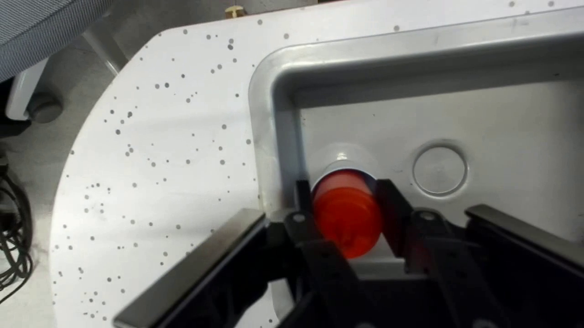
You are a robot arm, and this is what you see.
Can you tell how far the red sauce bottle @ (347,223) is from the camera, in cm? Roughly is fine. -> Depth: 15 centimetres.
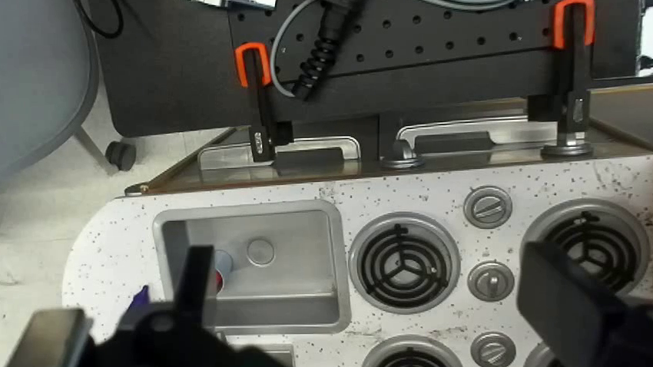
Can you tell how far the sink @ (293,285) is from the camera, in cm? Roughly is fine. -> Depth: 80 centimetres.
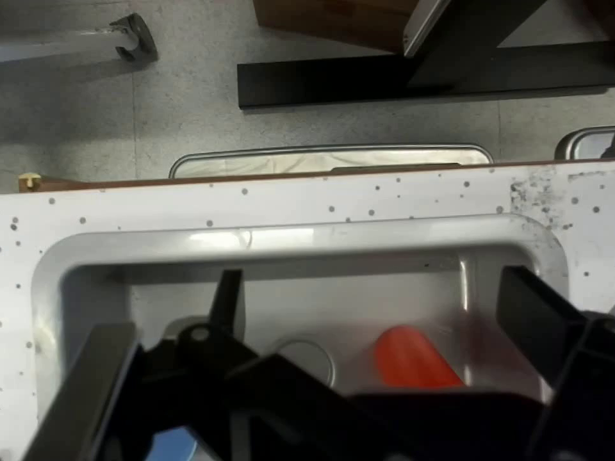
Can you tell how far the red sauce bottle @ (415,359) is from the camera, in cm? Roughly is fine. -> Depth: 27 centimetres.
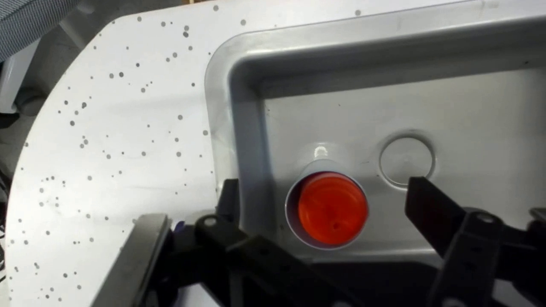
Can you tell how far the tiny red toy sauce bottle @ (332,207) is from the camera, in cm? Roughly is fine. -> Depth: 15 centimetres.
